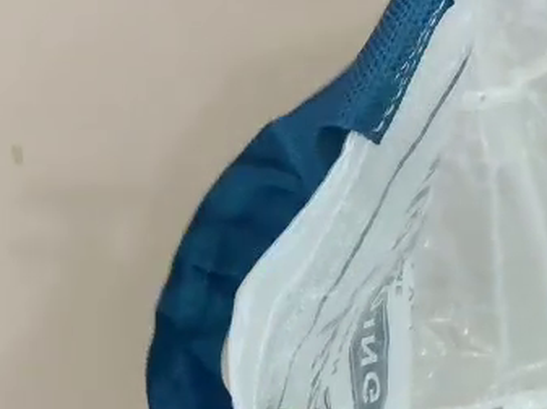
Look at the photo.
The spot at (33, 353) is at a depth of 36 cm.
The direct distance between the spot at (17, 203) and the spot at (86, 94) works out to 9 cm.
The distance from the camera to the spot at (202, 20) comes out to 39 cm.
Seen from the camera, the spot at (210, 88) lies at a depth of 39 cm.
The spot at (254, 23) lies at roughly 39 cm from the camera.
